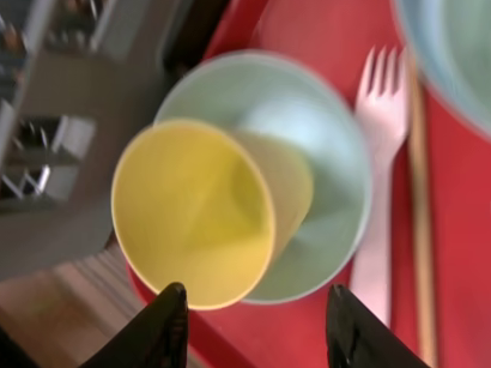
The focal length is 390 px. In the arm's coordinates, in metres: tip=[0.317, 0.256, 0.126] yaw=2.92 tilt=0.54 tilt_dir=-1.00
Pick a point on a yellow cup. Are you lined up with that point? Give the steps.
Yellow cup: at (194, 210)
Going straight down, the gripper lands at: (349, 211)
Error right in the picture ≈ -0.069 m
Error up in the picture ≈ 0.002 m
Picture right, in the arm's axes = (cos(yaw), sin(yaw)) = (cos(2.92), sin(2.92)) = (-0.976, 0.220)
Picture up, in the arm's axes = (-sin(yaw), cos(yaw)) = (-0.220, -0.976)
Move = error right × picture right + error up × picture up = -0.069 × (-0.976, 0.220) + 0.002 × (-0.220, -0.976) = (0.067, -0.017) m
Target = tip + move = (0.317, 0.256) + (0.067, -0.017) = (0.384, 0.239) m
Distance to move = √(0.067² + (-0.017)²) = 0.069 m
Lined up (within 0.02 m)? 0.069 ≥ 0.02, so no
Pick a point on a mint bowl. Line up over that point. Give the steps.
Mint bowl: at (326, 185)
Going straight down, the gripper lands at: (349, 211)
Error right in the picture ≈ -0.014 m
Error up in the picture ≈ 0.013 m
Picture right, in the arm's axes = (cos(yaw), sin(yaw)) = (cos(2.92), sin(2.92)) = (-0.976, 0.220)
Picture up, in the arm's axes = (-sin(yaw), cos(yaw)) = (-0.220, -0.976)
Move = error right × picture right + error up × picture up = -0.014 × (-0.976, 0.220) + 0.013 × (-0.220, -0.976) = (0.011, -0.016) m
Target = tip + move = (0.317, 0.256) + (0.011, -0.016) = (0.328, 0.240) m
Distance to move = √(0.011² + (-0.016)²) = 0.019 m
Lined up to begin with (within 0.02 m)? 0.019 < 0.02, so yes
